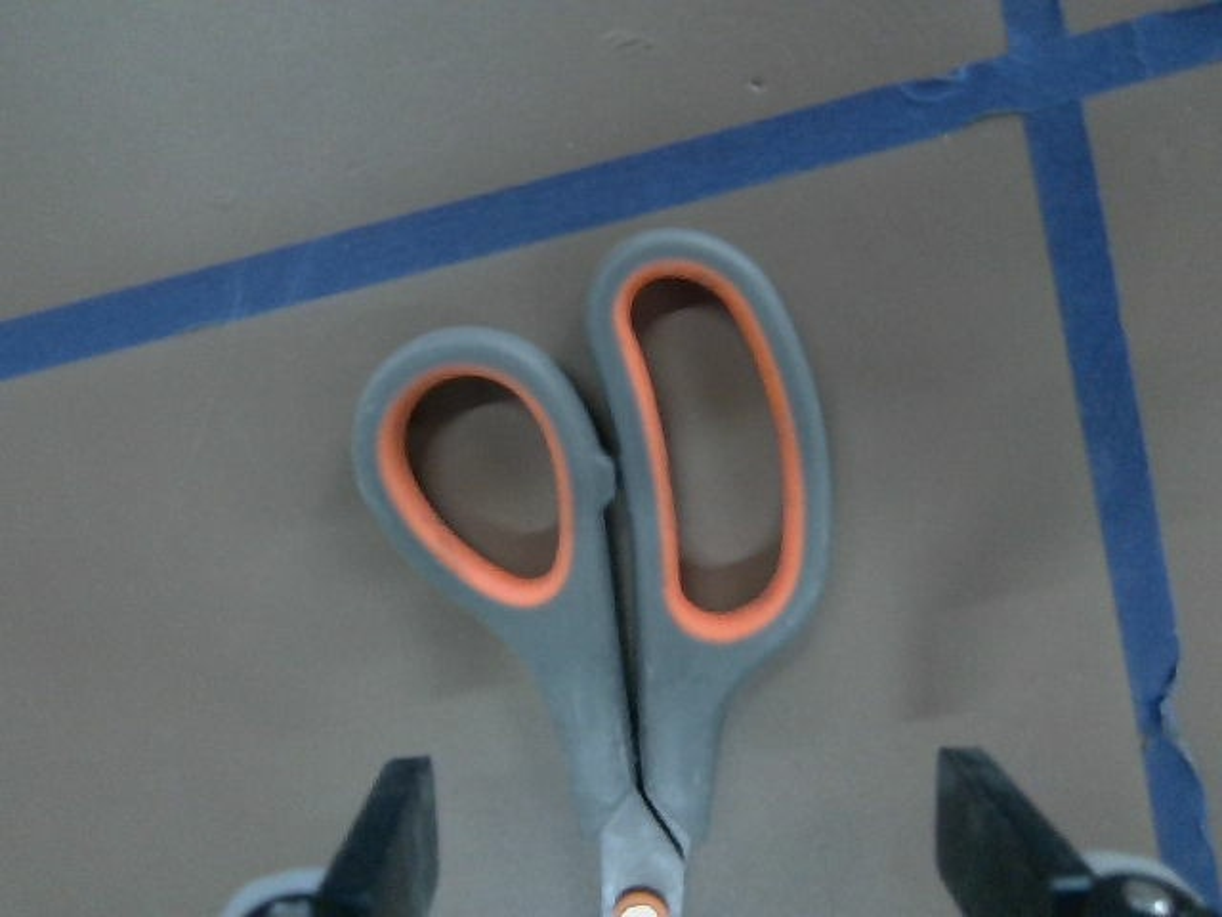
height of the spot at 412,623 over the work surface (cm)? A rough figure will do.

Roughly 0 cm

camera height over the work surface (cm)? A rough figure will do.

Roughly 15 cm

